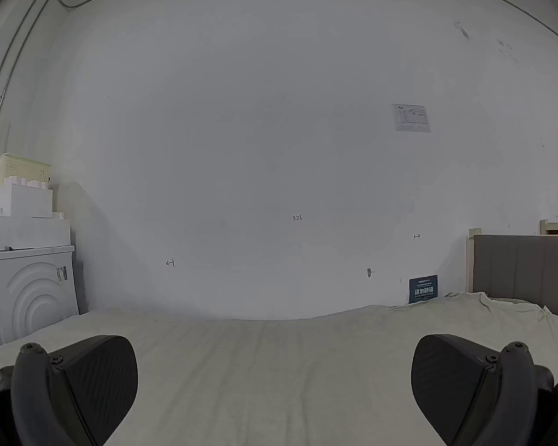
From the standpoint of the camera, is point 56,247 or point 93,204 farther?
point 93,204

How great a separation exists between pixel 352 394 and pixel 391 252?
31.59 inches

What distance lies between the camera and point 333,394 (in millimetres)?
500

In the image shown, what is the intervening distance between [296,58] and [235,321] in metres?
1.380

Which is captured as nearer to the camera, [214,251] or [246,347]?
[246,347]

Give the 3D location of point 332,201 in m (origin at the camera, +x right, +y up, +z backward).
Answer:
(0.254, 0.102, -1.160)

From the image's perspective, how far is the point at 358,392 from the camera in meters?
0.490

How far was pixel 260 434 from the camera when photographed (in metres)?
0.374

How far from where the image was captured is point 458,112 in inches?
45.16

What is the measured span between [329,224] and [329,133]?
44.9 centimetres

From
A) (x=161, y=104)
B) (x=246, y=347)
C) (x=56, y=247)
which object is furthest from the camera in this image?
(x=161, y=104)

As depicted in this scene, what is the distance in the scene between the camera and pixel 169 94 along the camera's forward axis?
1.193 metres

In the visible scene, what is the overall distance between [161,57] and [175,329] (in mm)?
1512

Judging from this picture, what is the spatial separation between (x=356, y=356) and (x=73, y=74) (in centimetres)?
241.1

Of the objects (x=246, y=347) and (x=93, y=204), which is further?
(x=93, y=204)

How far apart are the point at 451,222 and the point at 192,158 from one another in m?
1.395

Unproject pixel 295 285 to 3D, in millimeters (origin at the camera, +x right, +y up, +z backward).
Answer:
(77, -296, -1151)

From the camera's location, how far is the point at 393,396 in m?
0.448

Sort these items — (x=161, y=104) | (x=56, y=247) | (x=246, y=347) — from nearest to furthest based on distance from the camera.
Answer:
(x=246, y=347) → (x=56, y=247) → (x=161, y=104)

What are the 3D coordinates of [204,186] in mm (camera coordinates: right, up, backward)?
(-364, 177, -1178)

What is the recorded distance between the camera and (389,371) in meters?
0.559

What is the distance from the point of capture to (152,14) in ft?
3.968

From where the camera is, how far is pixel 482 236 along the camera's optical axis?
971 mm
